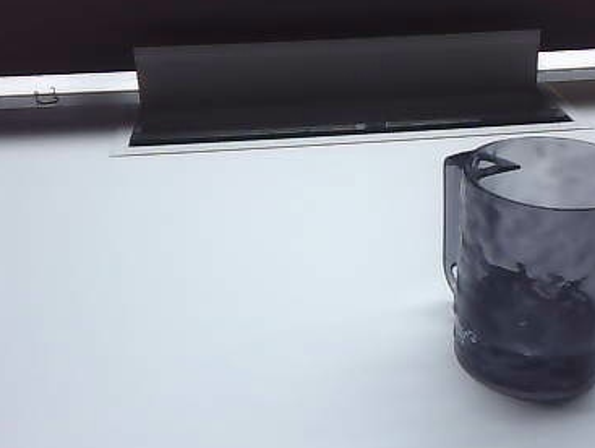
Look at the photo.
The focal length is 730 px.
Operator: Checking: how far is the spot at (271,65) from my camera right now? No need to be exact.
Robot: 66 cm
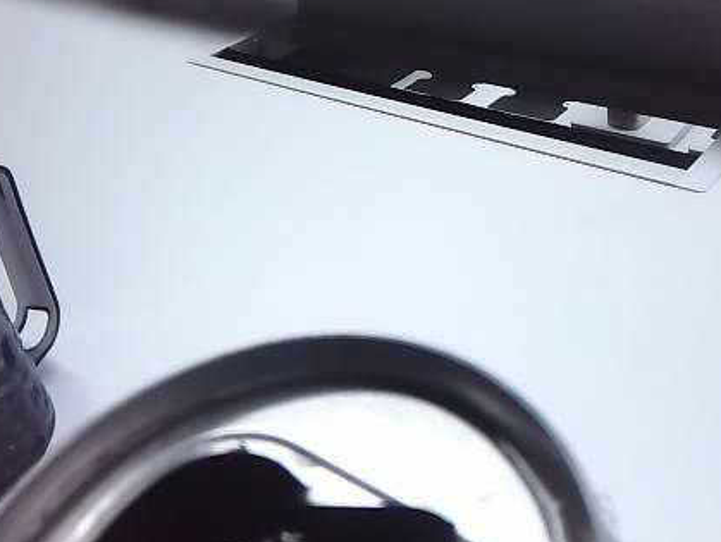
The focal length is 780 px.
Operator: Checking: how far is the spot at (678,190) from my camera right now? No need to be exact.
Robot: 35 cm
